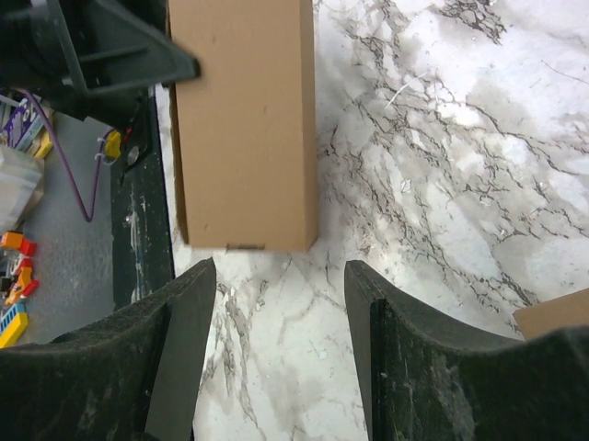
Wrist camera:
Moving forward 10 inches along where it's aimed, does the hand stay short of the cardboard box at 244,118?
(A) No
(B) Yes
A

In which lateral direction, left or right, does the cardboard box at 244,118 sit relative to the gripper?
(A) left
(B) right
A

